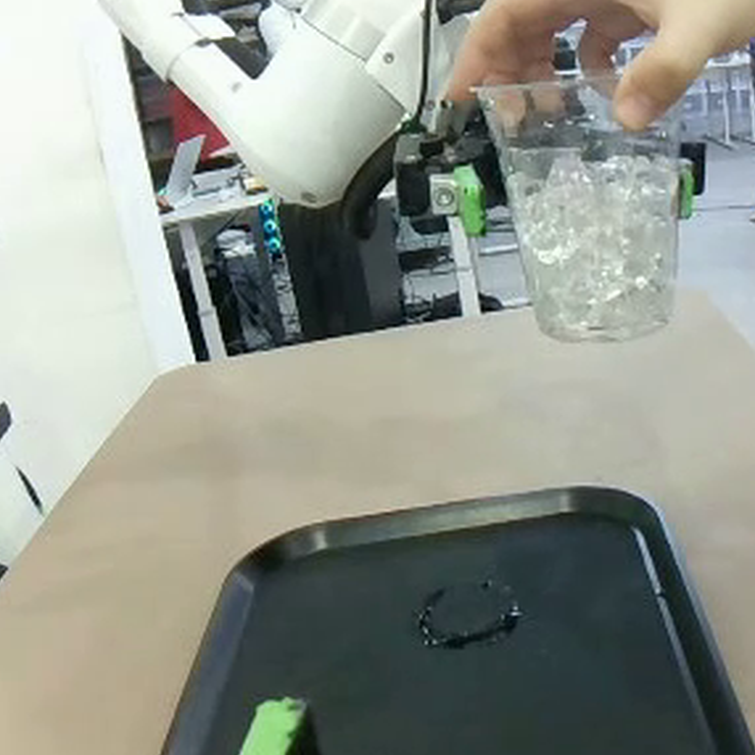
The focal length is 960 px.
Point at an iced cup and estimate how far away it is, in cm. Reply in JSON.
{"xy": [592, 188], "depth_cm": 36.9}
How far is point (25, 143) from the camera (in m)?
1.759
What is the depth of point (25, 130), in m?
1.748
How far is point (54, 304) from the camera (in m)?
1.893
